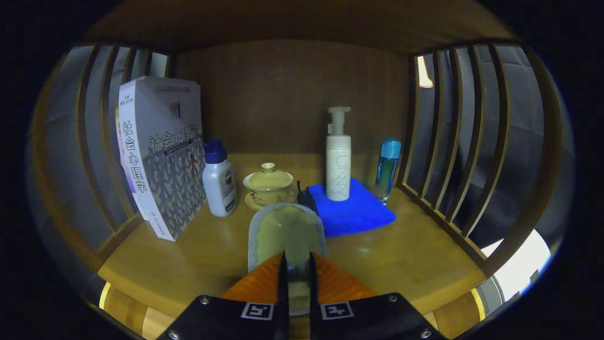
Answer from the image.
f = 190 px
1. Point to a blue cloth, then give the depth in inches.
x=353, y=213, 10.9 in
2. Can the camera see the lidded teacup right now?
Yes.
